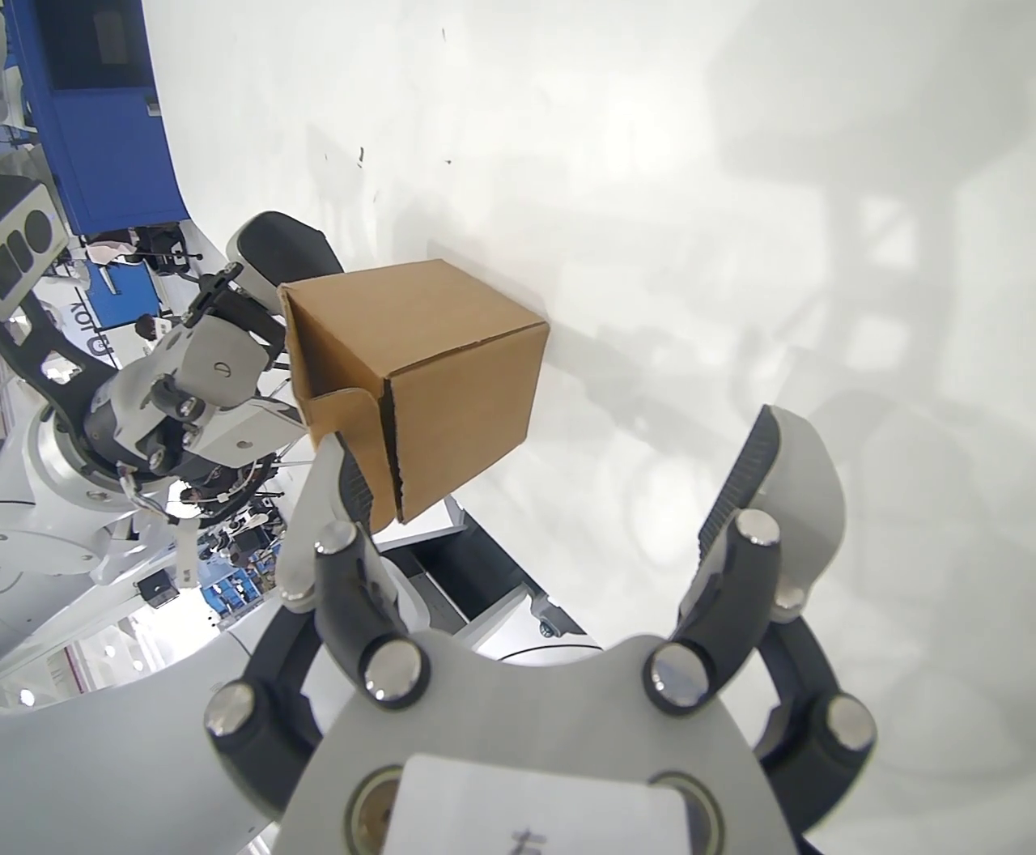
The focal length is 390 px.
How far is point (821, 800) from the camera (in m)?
0.05
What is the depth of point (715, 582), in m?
0.07
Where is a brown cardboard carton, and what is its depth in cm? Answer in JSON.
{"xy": [415, 360], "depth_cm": 12.6}
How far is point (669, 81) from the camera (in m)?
0.11
